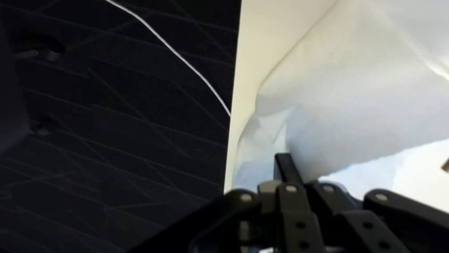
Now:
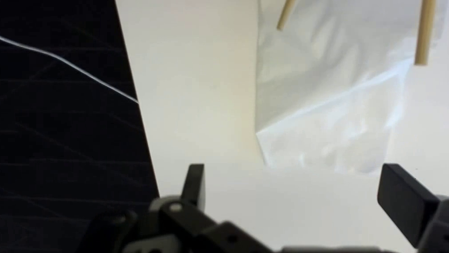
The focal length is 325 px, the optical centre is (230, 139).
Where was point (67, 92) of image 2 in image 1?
[139, 51]
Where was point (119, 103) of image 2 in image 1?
[184, 73]
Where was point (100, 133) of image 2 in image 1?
[159, 97]
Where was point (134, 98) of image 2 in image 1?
[200, 73]
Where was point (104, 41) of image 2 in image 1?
[185, 11]
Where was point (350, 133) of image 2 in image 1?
hidden
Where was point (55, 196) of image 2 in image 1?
[107, 144]
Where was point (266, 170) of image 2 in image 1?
hidden
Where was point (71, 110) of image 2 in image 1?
[139, 69]
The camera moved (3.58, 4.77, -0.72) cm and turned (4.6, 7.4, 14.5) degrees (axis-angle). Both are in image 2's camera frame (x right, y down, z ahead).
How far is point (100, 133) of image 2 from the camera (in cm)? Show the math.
Same point in image 1: (159, 97)
Lens distortion: small
Without the rotation = (159, 97) rotated by (-4.6, -7.4, -14.5) degrees = (109, 147)
Disparity in y = 147 - 133 = 14 px
Pixels from centre = 147 - 139 = 8 px
Depth = (focal length * move down - pixels from centre * move ahead) / disparity = (325 * 4.77 - 8 * (-0.72)) / 14 = (1550.25 - (-5.76)) / 14 = 1556.01 / 14 = 111.1 cm
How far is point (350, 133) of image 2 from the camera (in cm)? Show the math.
Same point in image 1: hidden, so can't triangulate
Depth ≈ 26.8 cm
